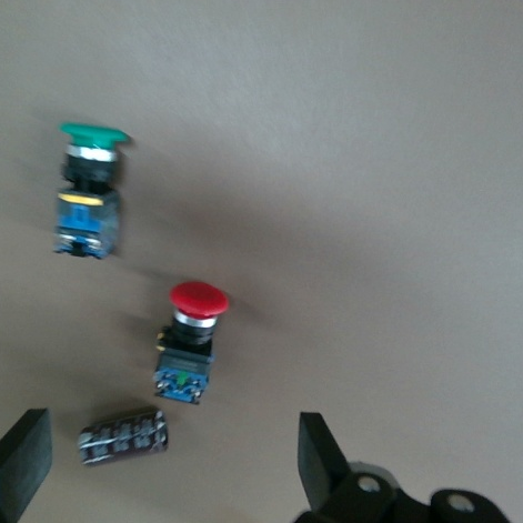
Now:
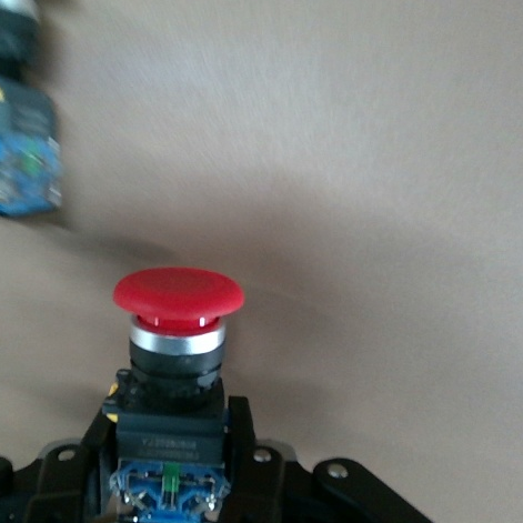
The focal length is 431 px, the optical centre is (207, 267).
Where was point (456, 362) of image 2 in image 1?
[322, 339]
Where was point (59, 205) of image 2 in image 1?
[116, 245]
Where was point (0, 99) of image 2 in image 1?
[101, 204]
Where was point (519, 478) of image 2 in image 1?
[352, 401]
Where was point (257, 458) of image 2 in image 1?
on the gripper
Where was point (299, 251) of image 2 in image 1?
[242, 277]
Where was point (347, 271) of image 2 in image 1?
[267, 289]
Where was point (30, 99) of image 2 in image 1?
[110, 197]
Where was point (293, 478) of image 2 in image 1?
on the gripper
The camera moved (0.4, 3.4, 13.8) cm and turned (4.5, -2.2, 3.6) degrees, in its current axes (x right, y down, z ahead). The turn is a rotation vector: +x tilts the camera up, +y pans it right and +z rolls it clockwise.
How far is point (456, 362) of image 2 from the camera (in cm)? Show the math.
Match in image 1: (322, 339)
Lens distortion: small
With the camera's turn undone = (322, 339) rotated by (-4.5, 2.2, -3.6) degrees = (347, 367)
Parallax in x = 347 - 456 = -109 px
Pixels from centre = 347 - 207 = 140 px
Depth = (focal length * move right - pixels from centre * move ahead) / parallax = (431 * 0.4 - 140 * 13.8) / (-109) = (172.4 - 1932) / (-109) = -1759.6 / (-109) = 16.1 cm
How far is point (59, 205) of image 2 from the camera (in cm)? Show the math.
Match in image 1: (116, 245)
Lens distortion: small
With the camera's turn undone = (116, 245) rotated by (-4.5, 2.2, -3.6) degrees = (133, 284)
Parallax in y = 284 - 205 = 79 px
Pixels from centre = 284 - 267 = 17 px
Depth = (focal length * move down - pixels from centre * move ahead) / parallax = (431 * 3.4 - 17 * 13.8) / 79 = (1465.4 - 234.6) / 79 = 1230.8 / 79 = 15.6 cm
